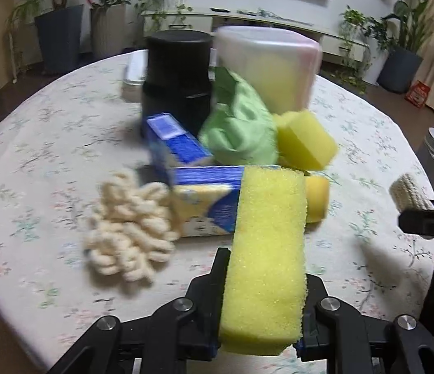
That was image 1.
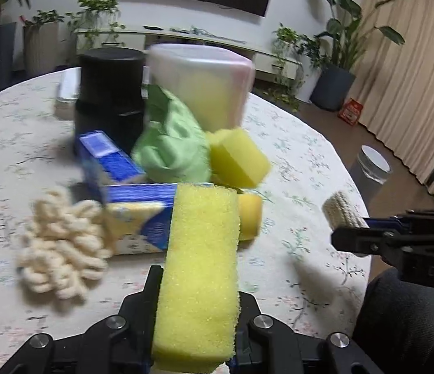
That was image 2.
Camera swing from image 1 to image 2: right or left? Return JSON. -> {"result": "right"}
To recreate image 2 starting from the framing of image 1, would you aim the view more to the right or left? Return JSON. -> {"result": "right"}
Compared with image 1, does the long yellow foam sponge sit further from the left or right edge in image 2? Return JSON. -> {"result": "right"}
